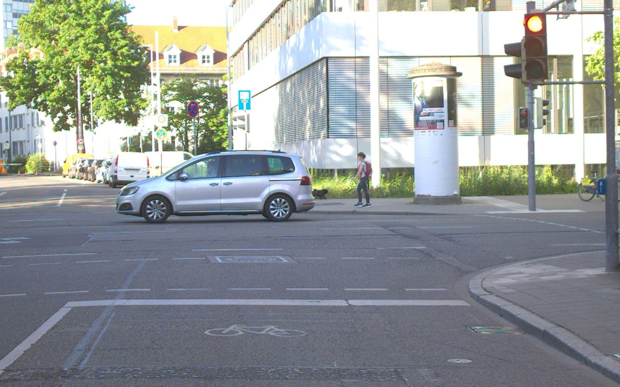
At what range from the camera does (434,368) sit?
9.83 m

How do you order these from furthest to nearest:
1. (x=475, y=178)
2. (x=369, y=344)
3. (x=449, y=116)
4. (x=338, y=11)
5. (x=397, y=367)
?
1. (x=338, y=11)
2. (x=475, y=178)
3. (x=449, y=116)
4. (x=369, y=344)
5. (x=397, y=367)

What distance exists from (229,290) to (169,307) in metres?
1.68

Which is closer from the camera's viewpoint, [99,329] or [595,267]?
[99,329]

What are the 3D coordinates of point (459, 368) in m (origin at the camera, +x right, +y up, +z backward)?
(1.13, -1.32, -9.82)

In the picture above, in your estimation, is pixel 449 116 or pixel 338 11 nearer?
pixel 449 116

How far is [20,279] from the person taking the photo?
17.0 m

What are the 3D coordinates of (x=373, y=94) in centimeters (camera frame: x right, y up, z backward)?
(246, 380, -4956)

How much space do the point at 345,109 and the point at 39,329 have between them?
38.0 meters

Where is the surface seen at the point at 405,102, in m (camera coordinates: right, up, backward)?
(3.70, 3.50, -49.75)

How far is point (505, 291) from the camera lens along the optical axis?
590 inches

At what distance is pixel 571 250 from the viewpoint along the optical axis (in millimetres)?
20703

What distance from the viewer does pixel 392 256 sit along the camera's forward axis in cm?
1973

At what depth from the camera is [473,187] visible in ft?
141

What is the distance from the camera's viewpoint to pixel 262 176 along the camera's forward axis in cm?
3071

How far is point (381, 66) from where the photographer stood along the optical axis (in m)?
49.6

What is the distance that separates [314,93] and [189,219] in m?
26.1

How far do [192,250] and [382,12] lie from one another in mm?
26024

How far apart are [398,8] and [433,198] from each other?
13.1m

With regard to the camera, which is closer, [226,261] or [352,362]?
[352,362]

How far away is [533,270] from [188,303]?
5648 millimetres

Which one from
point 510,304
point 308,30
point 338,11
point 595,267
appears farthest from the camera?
point 308,30

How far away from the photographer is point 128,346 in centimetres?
1072
